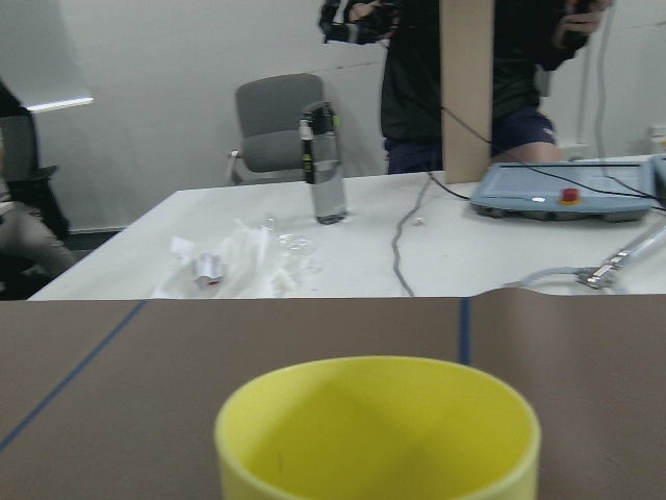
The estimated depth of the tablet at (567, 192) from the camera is 84.6 centimeters.
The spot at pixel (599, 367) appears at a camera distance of 40.9 centimeters.
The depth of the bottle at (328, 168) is 96.5 centimeters.
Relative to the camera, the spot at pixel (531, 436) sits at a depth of 11.9 centimeters.
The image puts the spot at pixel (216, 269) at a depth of 82.1 centimeters.
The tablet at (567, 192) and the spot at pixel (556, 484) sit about 63.8 centimeters from each other.
